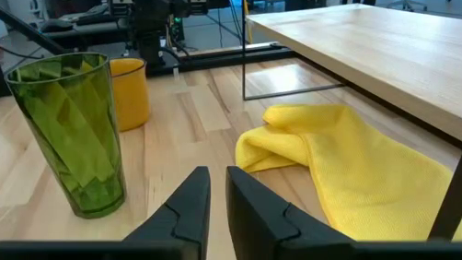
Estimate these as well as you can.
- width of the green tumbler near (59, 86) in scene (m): 0.07
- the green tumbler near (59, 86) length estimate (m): 0.17
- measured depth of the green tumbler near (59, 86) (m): 0.24
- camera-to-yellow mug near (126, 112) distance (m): 0.47
